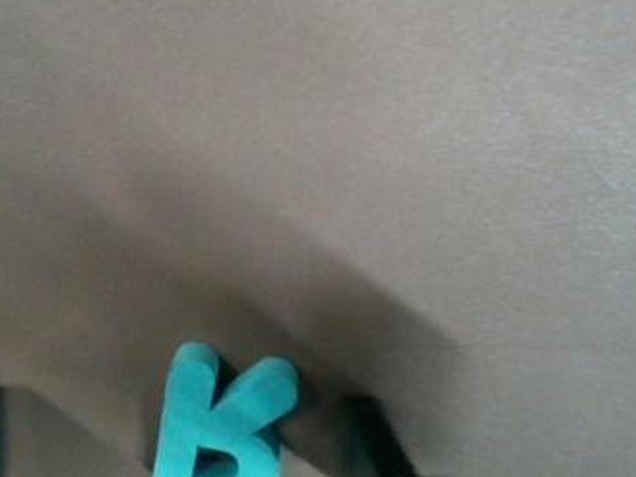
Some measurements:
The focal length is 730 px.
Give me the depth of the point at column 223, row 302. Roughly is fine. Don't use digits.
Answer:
fourteen centimetres
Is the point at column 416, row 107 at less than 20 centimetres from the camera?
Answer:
yes
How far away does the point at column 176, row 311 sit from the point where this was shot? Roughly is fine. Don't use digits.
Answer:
fourteen centimetres
